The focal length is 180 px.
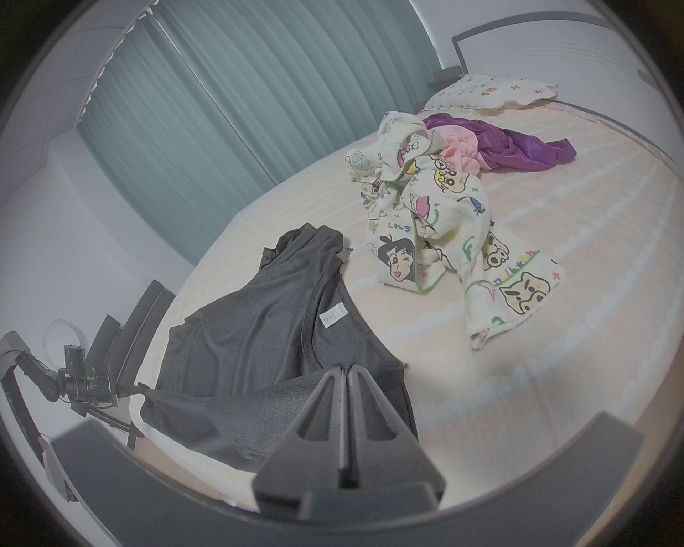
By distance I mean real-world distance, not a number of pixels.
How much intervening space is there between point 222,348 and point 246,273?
0.210 metres

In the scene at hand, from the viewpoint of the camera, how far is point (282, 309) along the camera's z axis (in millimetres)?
261

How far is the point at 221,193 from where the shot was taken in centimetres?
151.9

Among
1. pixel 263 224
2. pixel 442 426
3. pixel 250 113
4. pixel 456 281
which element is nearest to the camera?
pixel 442 426

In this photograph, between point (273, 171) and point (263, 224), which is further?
point (273, 171)

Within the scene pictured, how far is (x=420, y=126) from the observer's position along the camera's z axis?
222 mm

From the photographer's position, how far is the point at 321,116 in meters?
1.153

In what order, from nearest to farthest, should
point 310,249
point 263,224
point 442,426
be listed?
point 442,426 < point 310,249 < point 263,224

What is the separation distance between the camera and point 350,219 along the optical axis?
1.150ft

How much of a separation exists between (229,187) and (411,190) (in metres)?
1.872

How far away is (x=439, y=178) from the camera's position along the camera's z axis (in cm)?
17.8

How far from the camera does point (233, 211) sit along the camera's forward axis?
167.1 centimetres

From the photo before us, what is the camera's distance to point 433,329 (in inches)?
6.05

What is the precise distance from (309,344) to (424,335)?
12.3 centimetres

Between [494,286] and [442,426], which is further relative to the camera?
[494,286]

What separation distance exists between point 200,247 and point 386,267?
2559mm

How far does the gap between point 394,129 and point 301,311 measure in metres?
0.284

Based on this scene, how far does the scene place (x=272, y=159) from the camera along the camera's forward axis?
1347mm

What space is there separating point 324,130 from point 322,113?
5.52 inches

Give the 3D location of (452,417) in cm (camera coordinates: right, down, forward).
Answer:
(8.0, 10.4, 10.0)

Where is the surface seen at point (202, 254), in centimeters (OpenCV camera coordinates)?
(-180.4, -24.4, 204.3)

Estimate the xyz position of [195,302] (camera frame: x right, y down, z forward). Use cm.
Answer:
(-49.4, 9.8, 51.6)

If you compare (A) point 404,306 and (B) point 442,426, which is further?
(A) point 404,306
